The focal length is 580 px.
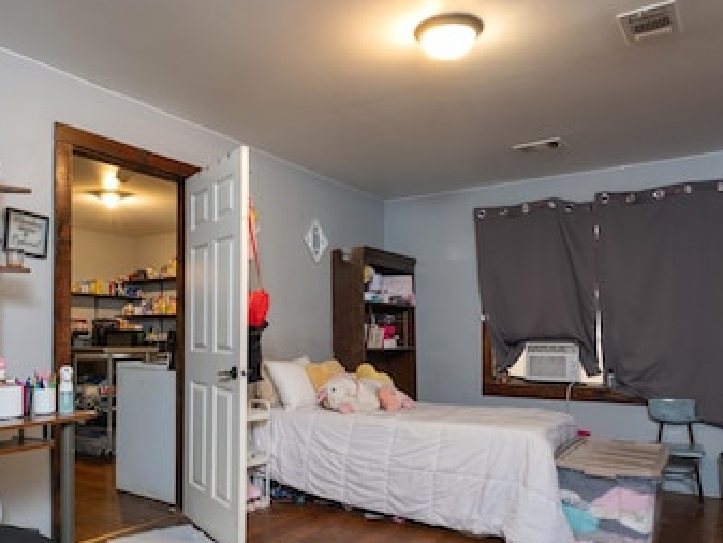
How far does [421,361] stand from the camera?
5514 mm

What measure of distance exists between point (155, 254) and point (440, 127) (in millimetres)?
4558

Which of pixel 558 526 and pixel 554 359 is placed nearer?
pixel 558 526

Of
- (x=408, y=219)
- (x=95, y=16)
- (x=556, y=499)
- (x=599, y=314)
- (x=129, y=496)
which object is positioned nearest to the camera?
(x=95, y=16)

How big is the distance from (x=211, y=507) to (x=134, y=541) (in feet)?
1.48

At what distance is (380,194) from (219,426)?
126 inches

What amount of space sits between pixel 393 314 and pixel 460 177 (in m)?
1.36

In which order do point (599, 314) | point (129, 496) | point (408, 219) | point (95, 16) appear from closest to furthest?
point (95, 16)
point (129, 496)
point (599, 314)
point (408, 219)

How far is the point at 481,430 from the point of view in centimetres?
322

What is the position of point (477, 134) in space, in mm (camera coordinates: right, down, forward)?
(737, -874, 4022)

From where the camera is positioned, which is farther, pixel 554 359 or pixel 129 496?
pixel 554 359

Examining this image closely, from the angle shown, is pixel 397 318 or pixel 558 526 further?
pixel 397 318

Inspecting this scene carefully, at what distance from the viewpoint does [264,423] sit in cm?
385

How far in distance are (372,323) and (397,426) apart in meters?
1.76

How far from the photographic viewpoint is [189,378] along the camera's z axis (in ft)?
11.1

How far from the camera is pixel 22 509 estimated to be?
2.53m

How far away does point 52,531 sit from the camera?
104 inches

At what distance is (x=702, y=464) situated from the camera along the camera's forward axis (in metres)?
4.31

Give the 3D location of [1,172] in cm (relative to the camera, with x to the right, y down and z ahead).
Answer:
(-169, -45, 265)

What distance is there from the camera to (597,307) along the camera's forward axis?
15.6ft

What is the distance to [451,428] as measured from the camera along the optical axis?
3.30 meters

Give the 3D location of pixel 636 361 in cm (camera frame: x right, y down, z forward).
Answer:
(205, 71, 452)

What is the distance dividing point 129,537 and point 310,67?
2.67m
